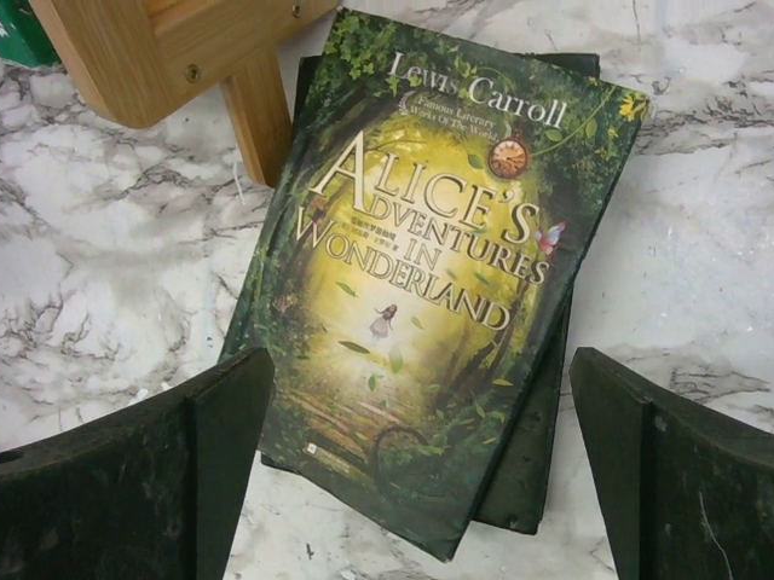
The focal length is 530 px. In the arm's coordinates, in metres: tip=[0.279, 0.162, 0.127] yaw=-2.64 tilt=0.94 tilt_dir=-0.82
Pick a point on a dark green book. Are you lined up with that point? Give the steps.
Dark green book: at (510, 510)
Where the gripper would land, going straight down: (484, 339)
Error right in the picture ~ 0.009 m
Error up in the picture ~ -0.080 m
Picture right, in the arm's axes = (cos(yaw), sin(yaw)) = (cos(-2.64), sin(-2.64)) = (-0.877, -0.481)
Picture up, in the arm's axes = (-sin(yaw), cos(yaw)) = (0.481, -0.877)
Move = error right * picture right + error up * picture up = 0.009 * (-0.877, -0.481) + (-0.080) * (0.481, -0.877) = (-0.046, 0.066) m
Goal = tip + move = (0.279, 0.162) + (-0.046, 0.066) = (0.233, 0.228) m
Distance to move = sqrt((-0.046)**2 + 0.066**2) = 0.080 m
Lined up (within 0.02 m)? 0.080 >= 0.02, so no
